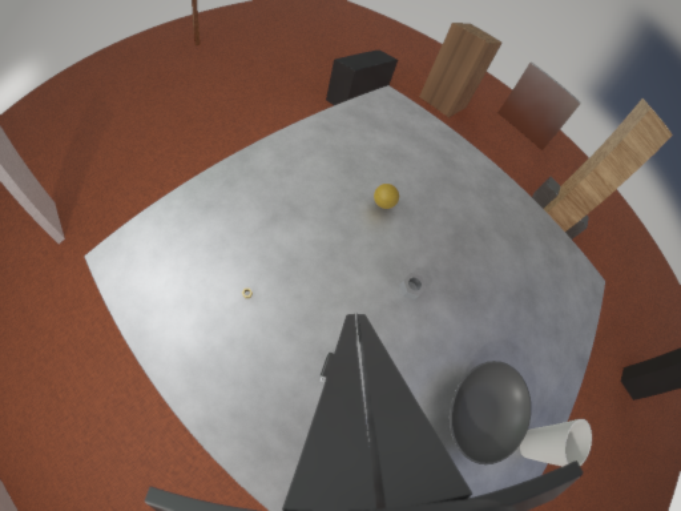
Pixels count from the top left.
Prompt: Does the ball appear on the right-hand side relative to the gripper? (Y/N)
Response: Y

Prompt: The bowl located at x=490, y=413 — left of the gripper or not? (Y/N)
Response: N

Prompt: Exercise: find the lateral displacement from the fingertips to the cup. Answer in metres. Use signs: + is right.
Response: +0.29

